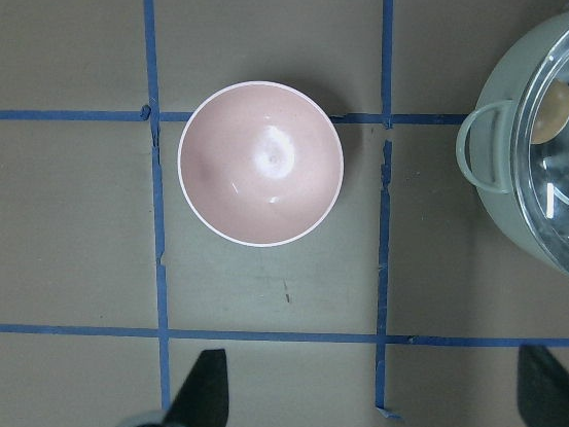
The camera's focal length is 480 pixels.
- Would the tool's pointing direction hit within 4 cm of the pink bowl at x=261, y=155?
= no
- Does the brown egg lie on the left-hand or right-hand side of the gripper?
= right
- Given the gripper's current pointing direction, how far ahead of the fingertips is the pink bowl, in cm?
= 33.2
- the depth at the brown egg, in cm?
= 40.4
